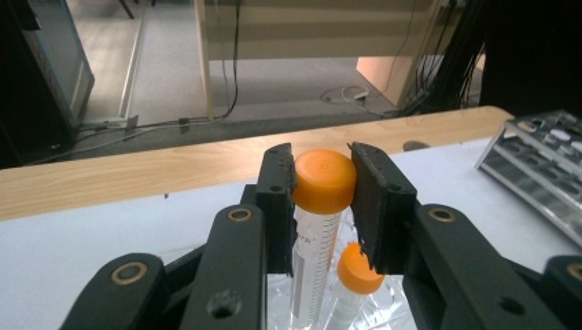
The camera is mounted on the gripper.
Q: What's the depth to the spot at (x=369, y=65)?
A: About 211 centimeters.
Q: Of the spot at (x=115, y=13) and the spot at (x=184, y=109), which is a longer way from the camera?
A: The spot at (x=115, y=13) is deeper.
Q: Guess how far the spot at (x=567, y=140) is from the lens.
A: That's 32 centimeters.
